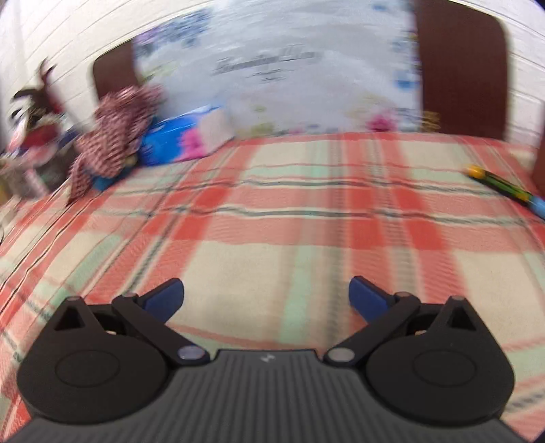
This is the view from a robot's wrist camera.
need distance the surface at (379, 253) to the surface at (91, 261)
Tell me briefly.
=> Estimated: 251 mm.
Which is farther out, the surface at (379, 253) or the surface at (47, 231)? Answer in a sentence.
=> My answer is the surface at (47, 231).
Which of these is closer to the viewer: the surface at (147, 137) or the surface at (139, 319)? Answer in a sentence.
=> It looks like the surface at (139, 319) is nearer.
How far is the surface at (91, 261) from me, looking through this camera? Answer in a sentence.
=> Its depth is about 203 mm.
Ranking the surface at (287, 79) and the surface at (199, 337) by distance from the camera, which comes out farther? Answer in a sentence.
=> The surface at (287, 79) is the more distant one.
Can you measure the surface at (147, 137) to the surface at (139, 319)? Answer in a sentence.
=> They're about 357 mm apart.
